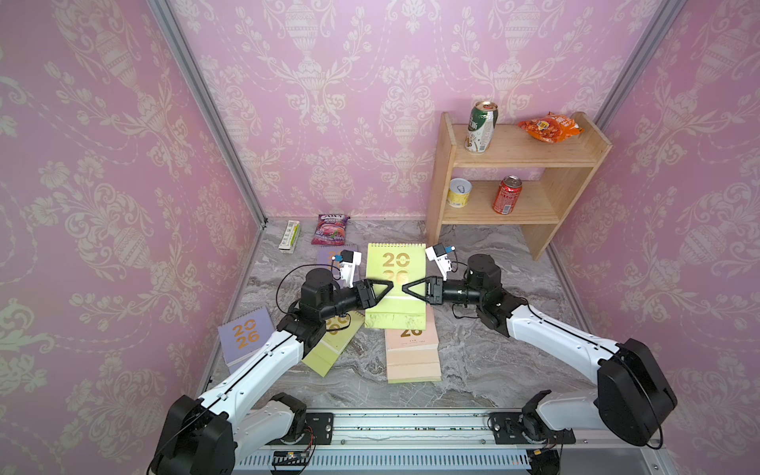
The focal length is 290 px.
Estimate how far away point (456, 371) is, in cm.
84.6
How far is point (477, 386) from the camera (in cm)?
82.1
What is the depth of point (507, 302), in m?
0.630
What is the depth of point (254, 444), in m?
0.535
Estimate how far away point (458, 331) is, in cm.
92.4
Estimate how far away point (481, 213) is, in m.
0.949
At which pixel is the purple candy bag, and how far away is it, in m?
(330, 230), 1.146 m
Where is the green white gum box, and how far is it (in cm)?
(288, 241), 109.5 cm
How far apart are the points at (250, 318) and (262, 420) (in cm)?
45.1
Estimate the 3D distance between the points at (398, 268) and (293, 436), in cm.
46.0
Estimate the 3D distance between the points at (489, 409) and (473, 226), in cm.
67.5
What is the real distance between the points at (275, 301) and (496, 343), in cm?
65.9
